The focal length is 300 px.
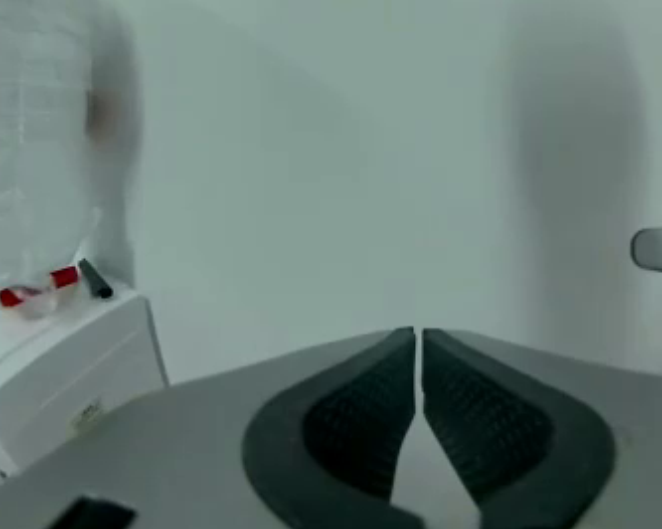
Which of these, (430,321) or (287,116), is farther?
(430,321)

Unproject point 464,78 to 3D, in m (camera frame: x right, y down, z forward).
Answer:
(0.149, -0.215, 0.279)

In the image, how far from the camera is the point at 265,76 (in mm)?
327

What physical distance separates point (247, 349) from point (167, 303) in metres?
0.140

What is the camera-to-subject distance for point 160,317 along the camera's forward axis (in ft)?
1.604

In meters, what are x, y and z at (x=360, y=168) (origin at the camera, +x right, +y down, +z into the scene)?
(0.033, -0.113, 0.344)

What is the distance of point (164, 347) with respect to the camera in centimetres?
51.1

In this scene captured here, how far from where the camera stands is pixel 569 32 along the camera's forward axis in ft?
0.729

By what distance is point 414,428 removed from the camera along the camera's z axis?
477 mm

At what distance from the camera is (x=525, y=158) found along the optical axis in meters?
0.298

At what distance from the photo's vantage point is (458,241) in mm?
353

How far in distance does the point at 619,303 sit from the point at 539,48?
0.409 metres

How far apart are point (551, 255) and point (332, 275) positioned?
0.295 metres

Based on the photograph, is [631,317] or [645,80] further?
[631,317]

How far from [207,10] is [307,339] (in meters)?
0.464

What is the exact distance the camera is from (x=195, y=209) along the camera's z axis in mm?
408

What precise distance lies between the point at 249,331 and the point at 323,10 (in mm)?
440

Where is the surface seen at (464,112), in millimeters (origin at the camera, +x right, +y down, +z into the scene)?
(151, -176, 295)

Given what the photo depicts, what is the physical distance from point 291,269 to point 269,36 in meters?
0.297

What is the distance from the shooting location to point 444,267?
36.9 centimetres
